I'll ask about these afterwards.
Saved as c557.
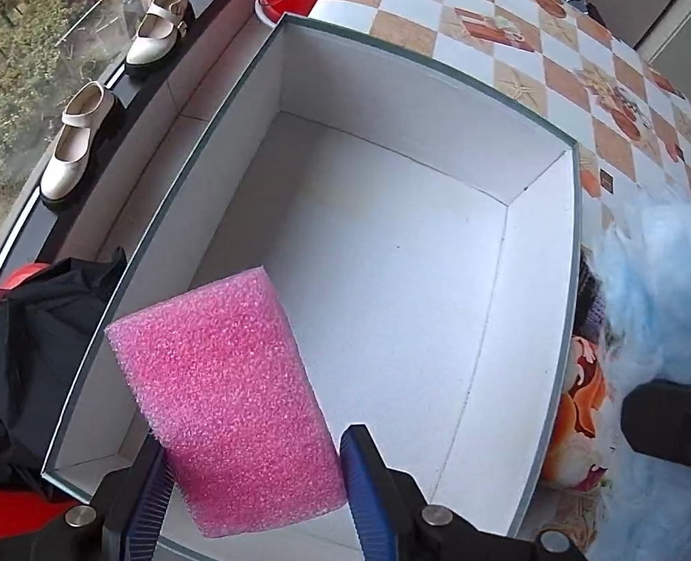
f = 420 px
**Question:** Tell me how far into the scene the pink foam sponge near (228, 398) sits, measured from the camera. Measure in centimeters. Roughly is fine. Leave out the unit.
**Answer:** 10

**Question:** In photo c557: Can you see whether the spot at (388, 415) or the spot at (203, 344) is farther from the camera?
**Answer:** spot at (388, 415)

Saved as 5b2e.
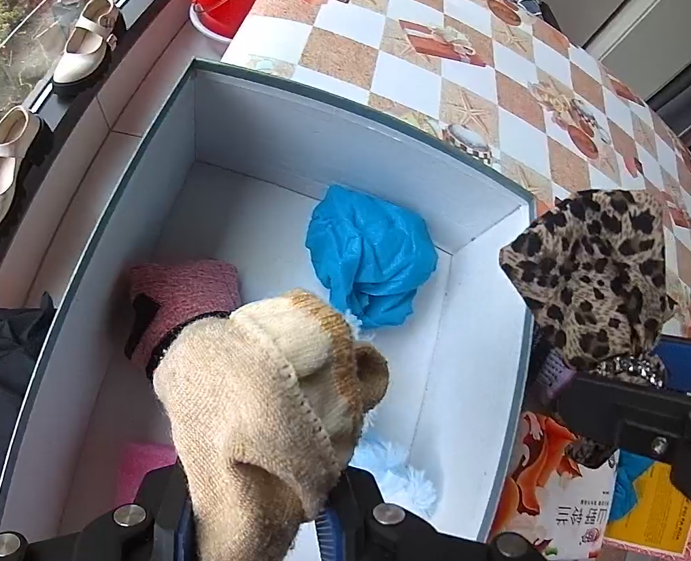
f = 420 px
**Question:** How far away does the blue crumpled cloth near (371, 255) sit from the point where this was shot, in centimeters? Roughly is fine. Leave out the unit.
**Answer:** 23

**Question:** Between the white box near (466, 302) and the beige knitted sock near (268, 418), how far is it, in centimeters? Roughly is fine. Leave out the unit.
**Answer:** 22

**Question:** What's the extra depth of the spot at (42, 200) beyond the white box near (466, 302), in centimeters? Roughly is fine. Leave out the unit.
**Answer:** 37

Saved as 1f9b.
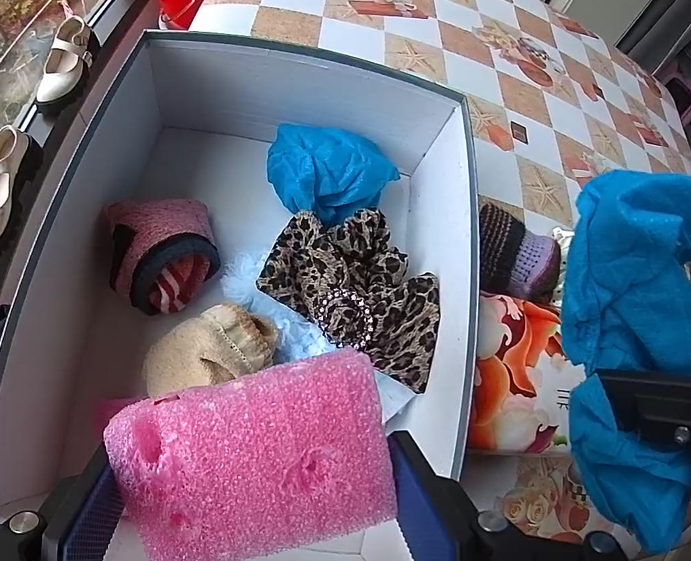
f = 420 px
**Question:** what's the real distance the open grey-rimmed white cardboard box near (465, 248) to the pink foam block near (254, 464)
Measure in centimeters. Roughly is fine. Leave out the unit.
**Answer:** 16

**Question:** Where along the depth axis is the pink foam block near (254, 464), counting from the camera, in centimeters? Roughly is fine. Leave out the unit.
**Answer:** 9

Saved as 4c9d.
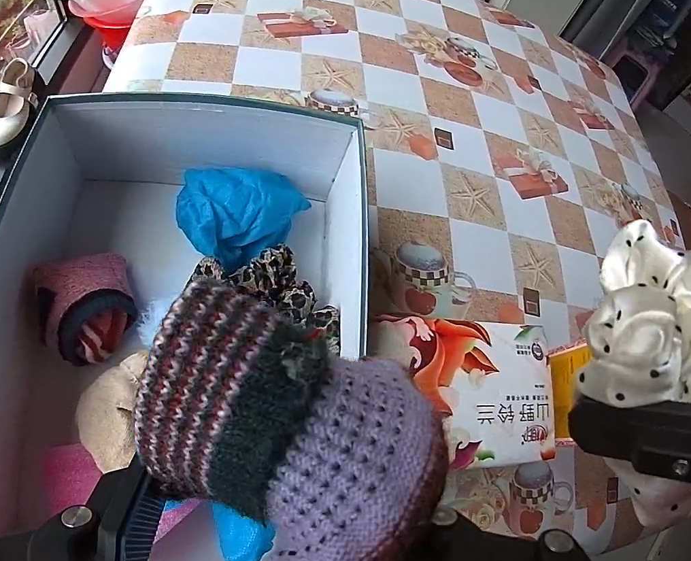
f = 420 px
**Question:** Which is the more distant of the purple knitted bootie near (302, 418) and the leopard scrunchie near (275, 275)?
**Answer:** leopard scrunchie

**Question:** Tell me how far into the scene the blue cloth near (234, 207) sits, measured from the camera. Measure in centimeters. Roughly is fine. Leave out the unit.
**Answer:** 25

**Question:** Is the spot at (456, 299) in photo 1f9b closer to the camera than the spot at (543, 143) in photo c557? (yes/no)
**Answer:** Yes

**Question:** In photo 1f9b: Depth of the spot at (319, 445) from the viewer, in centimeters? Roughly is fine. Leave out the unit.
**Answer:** 10

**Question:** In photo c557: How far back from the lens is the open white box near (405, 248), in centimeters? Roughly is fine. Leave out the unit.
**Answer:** 29

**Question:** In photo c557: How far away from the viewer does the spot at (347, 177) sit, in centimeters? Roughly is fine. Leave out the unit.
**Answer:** 30

